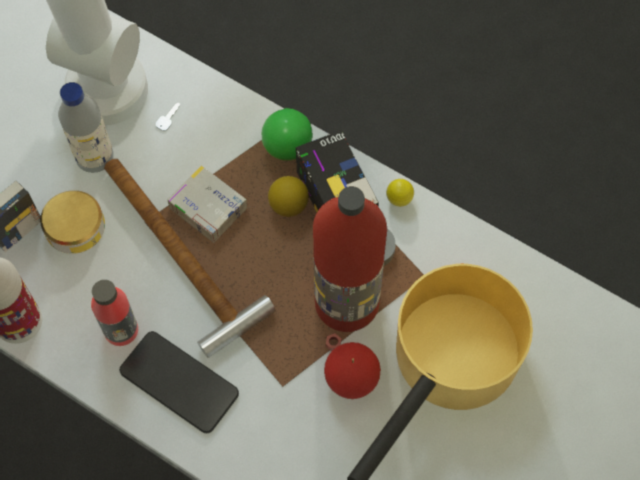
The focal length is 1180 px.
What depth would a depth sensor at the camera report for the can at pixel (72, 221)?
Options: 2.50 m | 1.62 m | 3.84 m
1.62 m
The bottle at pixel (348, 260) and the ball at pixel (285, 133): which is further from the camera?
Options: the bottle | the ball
the ball
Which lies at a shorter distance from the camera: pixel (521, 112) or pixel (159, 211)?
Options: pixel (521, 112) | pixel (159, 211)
pixel (159, 211)
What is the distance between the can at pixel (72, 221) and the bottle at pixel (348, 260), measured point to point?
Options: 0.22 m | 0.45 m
0.45 m
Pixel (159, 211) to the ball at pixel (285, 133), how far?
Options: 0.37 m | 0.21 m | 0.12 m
0.21 m
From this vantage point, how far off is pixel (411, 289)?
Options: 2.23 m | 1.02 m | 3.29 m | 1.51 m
1.51 m
